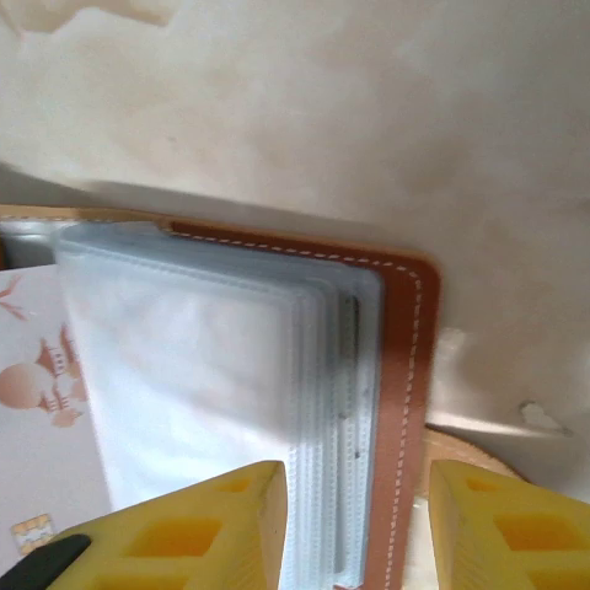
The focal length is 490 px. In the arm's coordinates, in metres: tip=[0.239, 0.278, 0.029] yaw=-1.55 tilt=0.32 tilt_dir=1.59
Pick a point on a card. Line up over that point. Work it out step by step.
Card: at (11, 406)
Going straight down, the gripper lands at: (380, 432)
Error right in the image ≈ -0.081 m
Error up in the image ≈ 0.004 m
Image right, in the arm's axes = (cos(yaw), sin(yaw)) = (cos(-1.55), sin(-1.55)) = (0.021, -1.000)
Image up, in the arm's axes = (-sin(yaw), cos(yaw)) = (1.000, 0.021)
Move = error right × image right + error up × image up = -0.081 × (0.021, -1.000) + 0.004 × (1.000, 0.021) = (0.002, 0.081) m
Goal = tip + move = (0.239, 0.278) + (0.002, 0.081) = (0.241, 0.359) m
Length of the move = √(0.002² + 0.081²) = 0.081 m
Already lined up (within 0.02 m)? 0.081 ≥ 0.02, so no
